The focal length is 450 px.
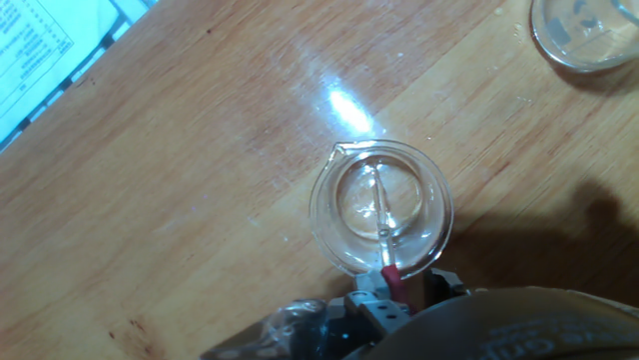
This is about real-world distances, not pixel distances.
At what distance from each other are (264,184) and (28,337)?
0.220 metres

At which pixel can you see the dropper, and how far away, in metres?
(382, 216), 0.315 metres

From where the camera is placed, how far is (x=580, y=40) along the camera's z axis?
253 millimetres

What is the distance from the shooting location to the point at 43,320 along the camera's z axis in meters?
0.345

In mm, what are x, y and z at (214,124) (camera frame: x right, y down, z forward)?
(-80, -42, 325)

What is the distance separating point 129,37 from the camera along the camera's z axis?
0.330m

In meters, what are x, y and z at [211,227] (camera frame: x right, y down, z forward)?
(-0.083, 0.032, 0.328)

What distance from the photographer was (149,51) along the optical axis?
12.93 inches

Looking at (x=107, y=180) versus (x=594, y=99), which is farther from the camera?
(x=107, y=180)

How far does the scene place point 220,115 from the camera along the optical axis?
324 mm

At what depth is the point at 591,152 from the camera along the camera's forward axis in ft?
0.979

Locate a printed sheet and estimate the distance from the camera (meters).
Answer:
(50, 40), 0.335 meters

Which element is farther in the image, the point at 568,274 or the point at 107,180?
the point at 107,180

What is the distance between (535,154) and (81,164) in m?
0.323

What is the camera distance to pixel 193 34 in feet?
1.064

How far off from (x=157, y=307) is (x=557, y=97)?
1.037 feet

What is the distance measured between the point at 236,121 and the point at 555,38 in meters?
0.213

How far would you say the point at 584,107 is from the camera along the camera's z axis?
298 mm
